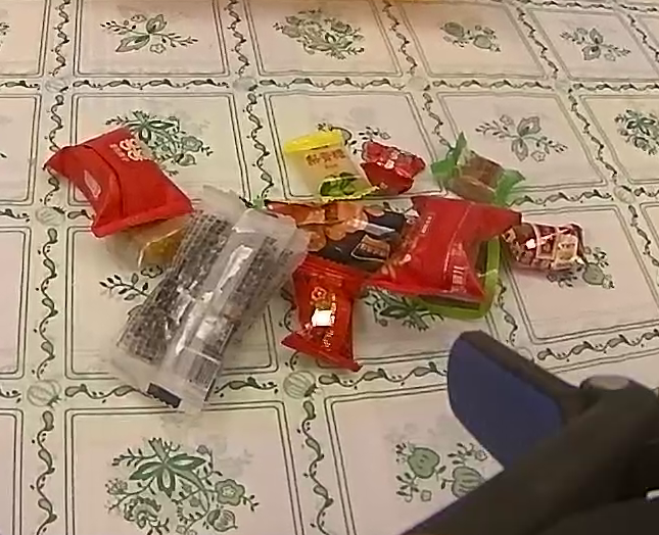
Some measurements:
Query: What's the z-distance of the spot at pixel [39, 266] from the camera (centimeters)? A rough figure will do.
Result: 31 cm
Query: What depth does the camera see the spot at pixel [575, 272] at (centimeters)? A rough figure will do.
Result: 36 cm
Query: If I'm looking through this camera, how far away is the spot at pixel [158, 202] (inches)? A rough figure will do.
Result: 13 in
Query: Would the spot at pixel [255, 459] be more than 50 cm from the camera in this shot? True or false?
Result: False
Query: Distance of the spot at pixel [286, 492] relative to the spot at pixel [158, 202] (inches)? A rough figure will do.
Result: 5 in
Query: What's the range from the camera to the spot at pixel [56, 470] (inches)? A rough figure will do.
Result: 10 in
